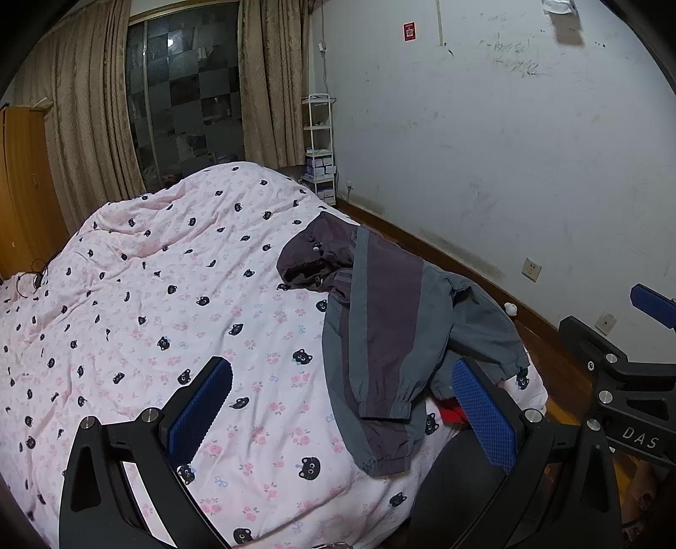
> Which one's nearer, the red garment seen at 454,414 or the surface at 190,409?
surface at 190,409
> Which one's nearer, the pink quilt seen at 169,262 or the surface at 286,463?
surface at 286,463
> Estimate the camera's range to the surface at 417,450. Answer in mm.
309
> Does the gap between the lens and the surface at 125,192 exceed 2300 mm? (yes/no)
No
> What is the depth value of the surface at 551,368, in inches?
34.6
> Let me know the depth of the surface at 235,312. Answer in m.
0.503
